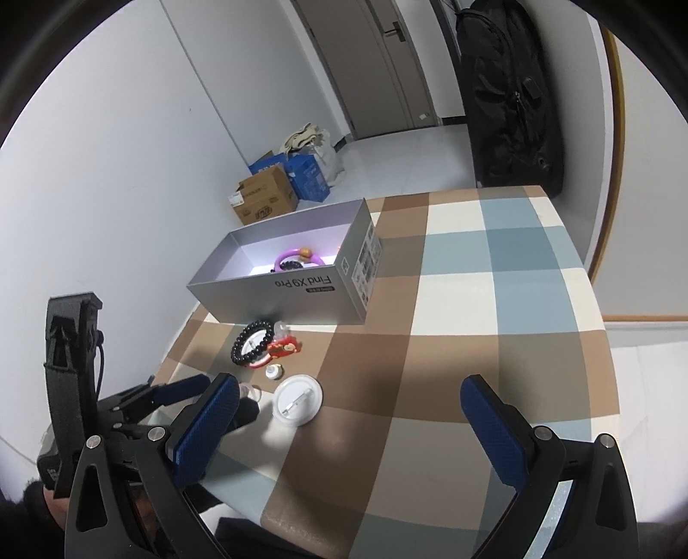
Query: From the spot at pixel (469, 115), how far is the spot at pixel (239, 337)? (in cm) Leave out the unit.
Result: 53
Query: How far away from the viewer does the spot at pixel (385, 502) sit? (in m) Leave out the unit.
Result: 0.11
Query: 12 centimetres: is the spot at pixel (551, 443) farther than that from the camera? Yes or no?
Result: no
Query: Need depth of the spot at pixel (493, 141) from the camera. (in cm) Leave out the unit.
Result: 36
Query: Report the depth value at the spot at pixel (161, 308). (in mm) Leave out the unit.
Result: 864
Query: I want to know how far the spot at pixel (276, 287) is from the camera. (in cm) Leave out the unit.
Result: 20
